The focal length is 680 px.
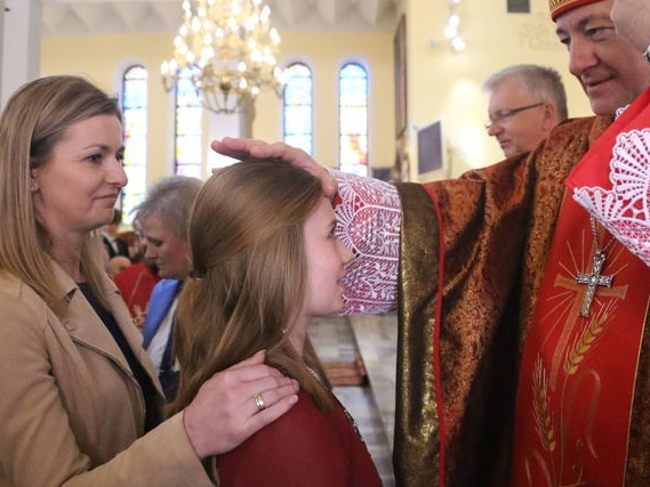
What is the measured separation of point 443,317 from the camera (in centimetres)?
144

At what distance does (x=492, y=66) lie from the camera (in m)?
11.7

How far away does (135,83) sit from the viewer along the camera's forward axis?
16568mm

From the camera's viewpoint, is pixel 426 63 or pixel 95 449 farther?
pixel 426 63

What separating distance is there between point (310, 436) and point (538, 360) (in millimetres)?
542

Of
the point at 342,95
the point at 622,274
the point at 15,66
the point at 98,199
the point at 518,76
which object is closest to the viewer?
the point at 622,274

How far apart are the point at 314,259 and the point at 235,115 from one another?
43.1 feet

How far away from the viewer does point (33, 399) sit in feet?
4.20

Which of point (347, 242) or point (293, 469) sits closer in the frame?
point (293, 469)

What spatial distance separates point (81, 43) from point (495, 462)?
1700 centimetres

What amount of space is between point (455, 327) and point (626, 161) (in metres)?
0.54

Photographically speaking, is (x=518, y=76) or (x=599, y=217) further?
(x=518, y=76)

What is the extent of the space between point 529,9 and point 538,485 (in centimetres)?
1170

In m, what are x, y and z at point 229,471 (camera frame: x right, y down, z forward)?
(-0.16, 0.37, 1.13)

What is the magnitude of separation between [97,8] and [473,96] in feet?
29.4

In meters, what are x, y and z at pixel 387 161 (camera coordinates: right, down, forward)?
(1.47, -1.92, 15.95)

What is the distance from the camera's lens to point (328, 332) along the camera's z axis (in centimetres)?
910

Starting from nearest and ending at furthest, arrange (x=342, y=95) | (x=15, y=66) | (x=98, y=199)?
(x=98, y=199)
(x=15, y=66)
(x=342, y=95)

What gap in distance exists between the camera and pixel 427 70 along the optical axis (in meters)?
11.9

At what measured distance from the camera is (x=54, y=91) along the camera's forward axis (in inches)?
64.6

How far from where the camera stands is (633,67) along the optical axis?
1482 millimetres

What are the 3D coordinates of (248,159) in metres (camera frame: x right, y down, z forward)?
(-0.16, -0.17, 1.39)

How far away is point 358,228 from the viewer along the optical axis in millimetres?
1484
